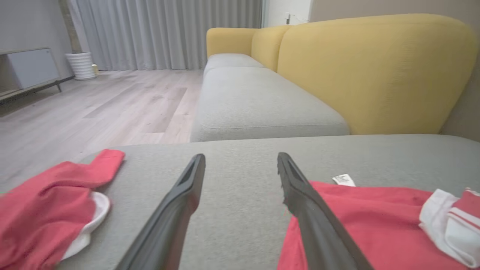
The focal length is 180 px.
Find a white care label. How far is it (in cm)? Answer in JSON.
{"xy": [344, 180], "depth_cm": 29.6}
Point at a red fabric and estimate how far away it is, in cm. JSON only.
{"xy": [47, 207], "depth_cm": 19.2}
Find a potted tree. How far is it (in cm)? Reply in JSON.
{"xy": [79, 58], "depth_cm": 252.5}
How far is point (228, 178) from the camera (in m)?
0.306
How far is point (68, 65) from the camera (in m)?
2.607
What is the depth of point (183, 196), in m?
0.077
